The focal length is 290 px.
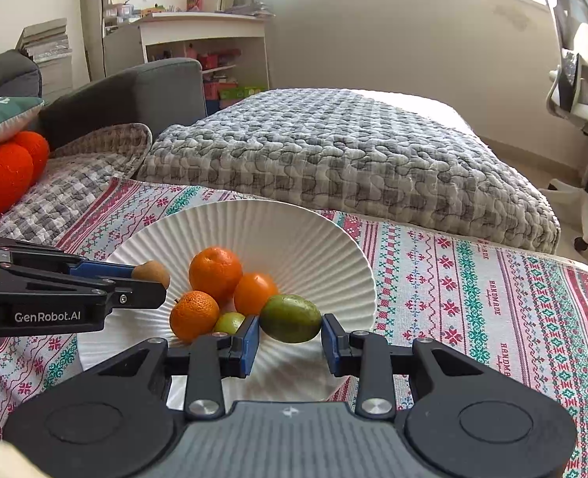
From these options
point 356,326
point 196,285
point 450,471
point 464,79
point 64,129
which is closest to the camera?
point 450,471

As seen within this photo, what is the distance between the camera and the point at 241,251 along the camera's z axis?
0.821ft

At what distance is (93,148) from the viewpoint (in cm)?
48.0

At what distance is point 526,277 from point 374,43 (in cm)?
167.4

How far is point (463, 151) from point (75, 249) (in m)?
0.487

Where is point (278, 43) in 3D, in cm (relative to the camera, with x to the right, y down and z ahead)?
(-9.3, -123.8, 155.0)

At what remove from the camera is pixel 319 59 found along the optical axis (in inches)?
60.91

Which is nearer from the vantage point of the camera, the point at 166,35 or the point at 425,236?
the point at 425,236

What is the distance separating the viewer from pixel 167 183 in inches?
14.79

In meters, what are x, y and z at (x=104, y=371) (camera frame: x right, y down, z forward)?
(-0.052, 0.036, 0.062)

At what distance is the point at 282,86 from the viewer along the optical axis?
1.724m

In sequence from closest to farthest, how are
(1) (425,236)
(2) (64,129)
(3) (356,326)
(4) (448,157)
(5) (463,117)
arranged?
(3) (356,326) < (1) (425,236) < (4) (448,157) < (2) (64,129) < (5) (463,117)

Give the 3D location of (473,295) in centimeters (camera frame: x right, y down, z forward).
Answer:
(16.0, 4.8, 22.1)

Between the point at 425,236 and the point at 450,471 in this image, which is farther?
the point at 425,236

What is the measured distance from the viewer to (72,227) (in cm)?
31.2

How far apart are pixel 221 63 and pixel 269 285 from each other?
1.846m

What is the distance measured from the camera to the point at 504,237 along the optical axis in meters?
0.281

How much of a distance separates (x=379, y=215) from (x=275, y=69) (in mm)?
1731

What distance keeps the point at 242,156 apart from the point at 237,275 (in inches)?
7.51

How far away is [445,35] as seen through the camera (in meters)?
1.203

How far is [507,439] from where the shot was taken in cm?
3.5

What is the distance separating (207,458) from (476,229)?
34.1 centimetres
